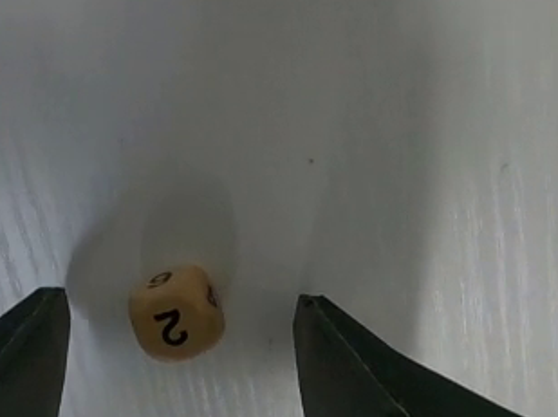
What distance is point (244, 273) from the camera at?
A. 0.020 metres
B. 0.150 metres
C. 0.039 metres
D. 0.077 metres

B

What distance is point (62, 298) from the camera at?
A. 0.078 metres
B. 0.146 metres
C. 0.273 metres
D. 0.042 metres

B

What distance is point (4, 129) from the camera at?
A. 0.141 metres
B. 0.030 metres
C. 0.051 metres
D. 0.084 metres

A

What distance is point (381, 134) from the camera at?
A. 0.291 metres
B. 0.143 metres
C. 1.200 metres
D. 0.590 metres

B

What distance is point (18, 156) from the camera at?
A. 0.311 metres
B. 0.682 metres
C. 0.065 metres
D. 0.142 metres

D

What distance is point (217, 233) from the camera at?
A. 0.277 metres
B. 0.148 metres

B

